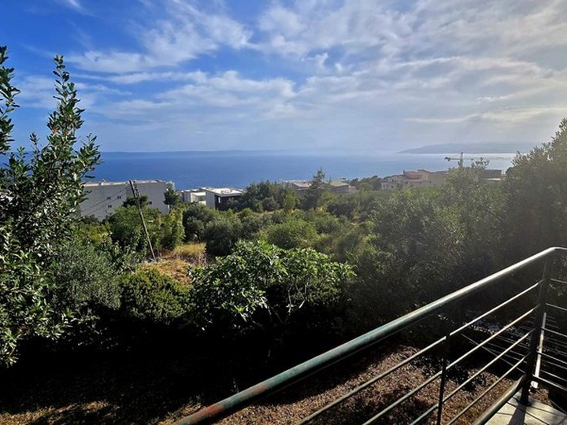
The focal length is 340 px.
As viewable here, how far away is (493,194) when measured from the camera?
7.33 metres

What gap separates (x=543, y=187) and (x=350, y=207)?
27.9 m

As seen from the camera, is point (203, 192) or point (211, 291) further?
point (203, 192)

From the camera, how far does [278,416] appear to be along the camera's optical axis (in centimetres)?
607

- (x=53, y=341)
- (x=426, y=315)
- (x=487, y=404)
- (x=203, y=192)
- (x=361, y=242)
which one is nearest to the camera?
(x=426, y=315)

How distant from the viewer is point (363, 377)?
696 cm

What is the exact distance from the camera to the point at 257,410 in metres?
6.23

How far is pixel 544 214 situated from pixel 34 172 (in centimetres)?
724

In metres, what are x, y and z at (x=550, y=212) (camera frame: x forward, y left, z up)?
(5.68, -4.21, -0.01)

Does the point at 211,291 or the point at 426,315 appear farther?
the point at 211,291

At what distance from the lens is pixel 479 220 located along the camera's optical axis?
6619 mm

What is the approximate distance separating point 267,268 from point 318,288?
198cm

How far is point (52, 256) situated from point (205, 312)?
3.19 metres

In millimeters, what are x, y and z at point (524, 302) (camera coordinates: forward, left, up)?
(5593, -3765, -1416)

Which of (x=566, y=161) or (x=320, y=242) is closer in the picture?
(x=566, y=161)

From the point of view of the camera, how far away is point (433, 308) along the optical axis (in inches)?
55.8

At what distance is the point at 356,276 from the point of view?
24.3ft

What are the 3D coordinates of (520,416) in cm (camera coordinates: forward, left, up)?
(237, -156, -136)

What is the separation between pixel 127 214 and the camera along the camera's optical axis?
2537 cm

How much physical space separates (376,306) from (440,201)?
2820mm

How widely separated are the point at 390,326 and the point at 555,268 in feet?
17.3

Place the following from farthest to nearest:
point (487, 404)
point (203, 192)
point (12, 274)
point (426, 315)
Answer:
point (203, 192), point (487, 404), point (12, 274), point (426, 315)

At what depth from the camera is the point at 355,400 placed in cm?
626
